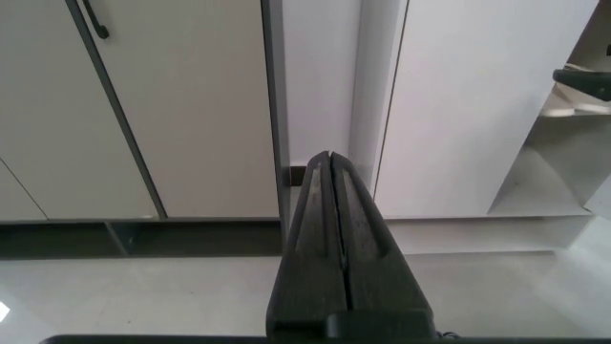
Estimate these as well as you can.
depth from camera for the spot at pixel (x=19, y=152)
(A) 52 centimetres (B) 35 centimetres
A
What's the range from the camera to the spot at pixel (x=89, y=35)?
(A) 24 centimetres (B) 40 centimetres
B
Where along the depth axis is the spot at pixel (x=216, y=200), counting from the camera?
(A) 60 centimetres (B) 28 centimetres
A
